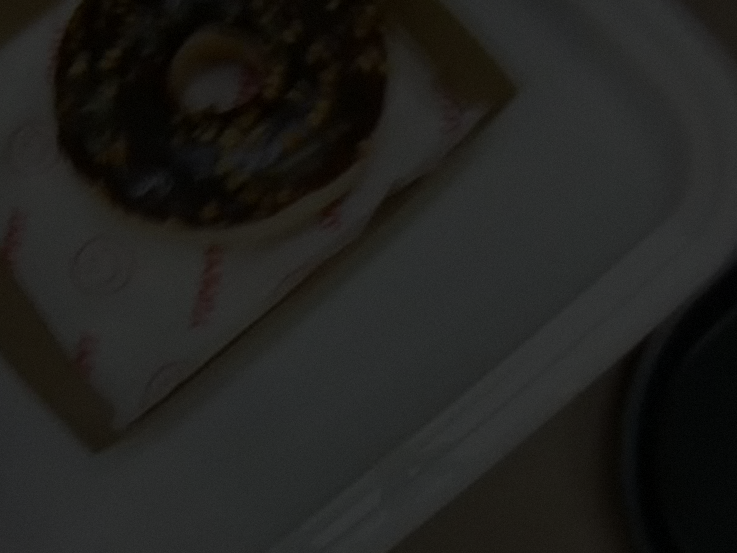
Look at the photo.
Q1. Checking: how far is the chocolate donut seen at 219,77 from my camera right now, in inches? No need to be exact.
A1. 9 inches.

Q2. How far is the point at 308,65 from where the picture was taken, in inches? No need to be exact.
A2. 9 inches.

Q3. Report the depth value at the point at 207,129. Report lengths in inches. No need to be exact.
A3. 9 inches.

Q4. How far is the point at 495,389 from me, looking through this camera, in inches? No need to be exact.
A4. 9 inches.

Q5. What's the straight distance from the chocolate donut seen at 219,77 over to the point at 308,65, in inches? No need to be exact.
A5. 1 inch.

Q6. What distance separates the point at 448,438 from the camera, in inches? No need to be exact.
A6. 9 inches.

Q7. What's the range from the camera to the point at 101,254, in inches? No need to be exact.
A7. 10 inches.

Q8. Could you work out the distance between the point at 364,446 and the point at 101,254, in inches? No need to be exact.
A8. 4 inches.

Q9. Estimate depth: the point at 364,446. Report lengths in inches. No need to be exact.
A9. 9 inches.

